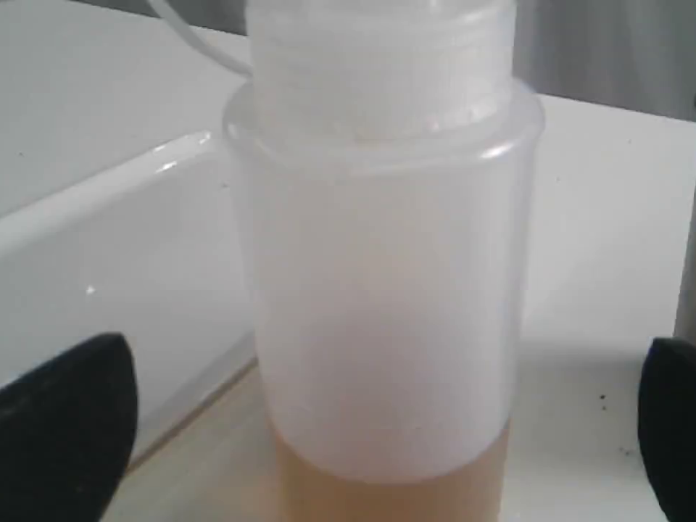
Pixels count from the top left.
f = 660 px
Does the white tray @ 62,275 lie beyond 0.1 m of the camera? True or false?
true
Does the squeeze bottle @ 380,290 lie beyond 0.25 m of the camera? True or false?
false
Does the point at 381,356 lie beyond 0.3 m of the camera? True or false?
false
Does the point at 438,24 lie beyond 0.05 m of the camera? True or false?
true
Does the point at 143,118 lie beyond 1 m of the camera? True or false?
false
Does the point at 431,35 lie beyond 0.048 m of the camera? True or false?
true
